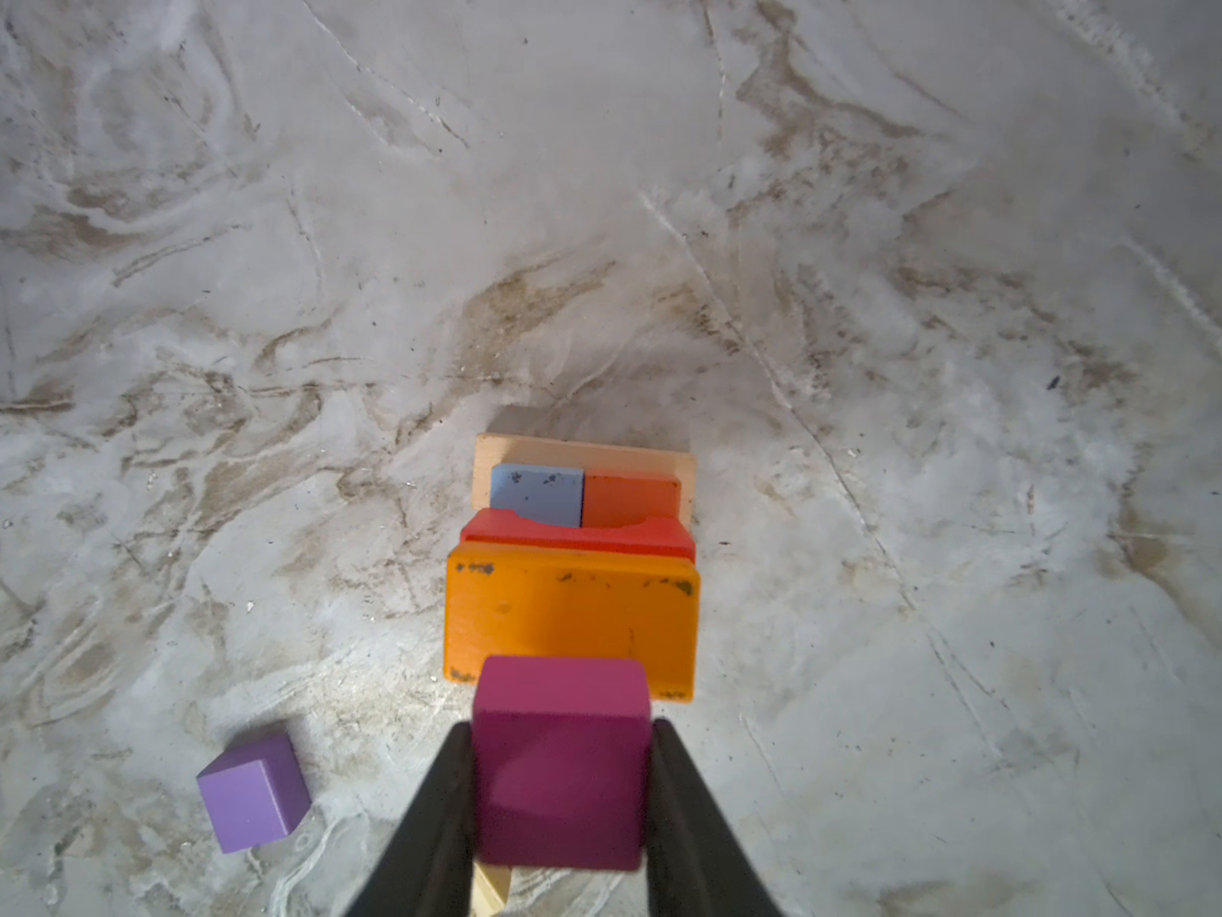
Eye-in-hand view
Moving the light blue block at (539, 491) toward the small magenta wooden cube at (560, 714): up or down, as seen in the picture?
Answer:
Down.
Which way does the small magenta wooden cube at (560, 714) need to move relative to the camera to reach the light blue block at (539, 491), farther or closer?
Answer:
Farther.
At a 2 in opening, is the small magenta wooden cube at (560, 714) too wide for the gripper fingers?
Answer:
No.
